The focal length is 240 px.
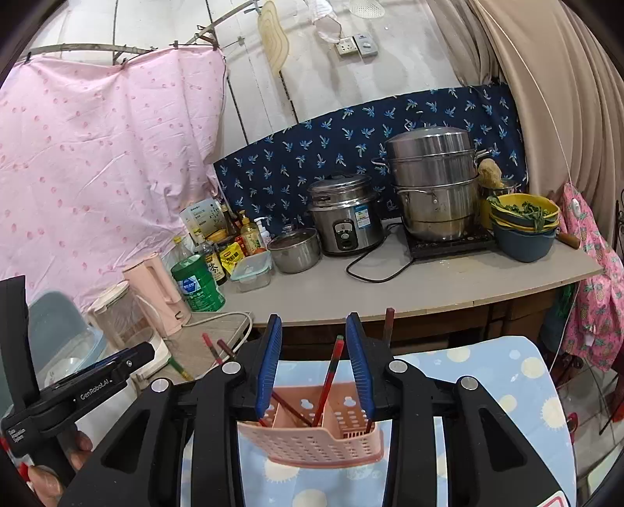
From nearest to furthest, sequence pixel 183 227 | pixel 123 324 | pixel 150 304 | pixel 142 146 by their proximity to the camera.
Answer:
pixel 123 324 → pixel 150 304 → pixel 142 146 → pixel 183 227

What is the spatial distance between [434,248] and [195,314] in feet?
2.516

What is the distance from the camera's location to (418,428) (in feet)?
0.164

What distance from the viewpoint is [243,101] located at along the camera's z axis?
1.003 metres

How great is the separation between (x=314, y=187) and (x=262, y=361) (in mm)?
762

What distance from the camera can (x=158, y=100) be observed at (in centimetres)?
69.5

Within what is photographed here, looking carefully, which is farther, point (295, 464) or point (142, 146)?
point (142, 146)

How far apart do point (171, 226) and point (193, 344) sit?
56.3 centimetres

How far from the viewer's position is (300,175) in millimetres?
1030

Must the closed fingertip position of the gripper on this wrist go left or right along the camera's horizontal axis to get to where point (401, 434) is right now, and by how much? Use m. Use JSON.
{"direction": "right", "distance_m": 0.022}

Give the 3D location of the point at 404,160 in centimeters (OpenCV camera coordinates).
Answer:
(24.8, -27.8, 58.9)

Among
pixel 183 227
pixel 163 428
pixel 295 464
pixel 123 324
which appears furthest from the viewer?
pixel 183 227

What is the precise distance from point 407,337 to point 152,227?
3.131 feet

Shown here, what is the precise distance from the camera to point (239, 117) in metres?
1.048

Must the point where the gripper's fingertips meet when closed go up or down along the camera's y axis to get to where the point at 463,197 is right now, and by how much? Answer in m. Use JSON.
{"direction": "up", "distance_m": 0.214}

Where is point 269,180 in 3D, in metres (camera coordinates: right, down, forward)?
(-0.209, -0.384, 1.081)

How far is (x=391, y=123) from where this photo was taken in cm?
81.7

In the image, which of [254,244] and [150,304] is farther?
[254,244]

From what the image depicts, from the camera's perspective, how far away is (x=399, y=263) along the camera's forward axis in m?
0.703

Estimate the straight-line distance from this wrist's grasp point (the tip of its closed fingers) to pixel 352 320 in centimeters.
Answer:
2.5

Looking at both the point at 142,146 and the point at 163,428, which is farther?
the point at 142,146

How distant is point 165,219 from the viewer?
84.7cm

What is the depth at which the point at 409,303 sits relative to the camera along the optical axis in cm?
52.7

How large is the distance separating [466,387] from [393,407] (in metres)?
0.026

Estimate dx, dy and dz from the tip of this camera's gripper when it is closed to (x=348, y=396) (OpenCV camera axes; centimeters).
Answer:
(4.3, 13.1, 13.9)

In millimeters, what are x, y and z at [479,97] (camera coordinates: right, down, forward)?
(668, -662, 627)

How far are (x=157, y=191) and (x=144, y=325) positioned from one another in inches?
21.53
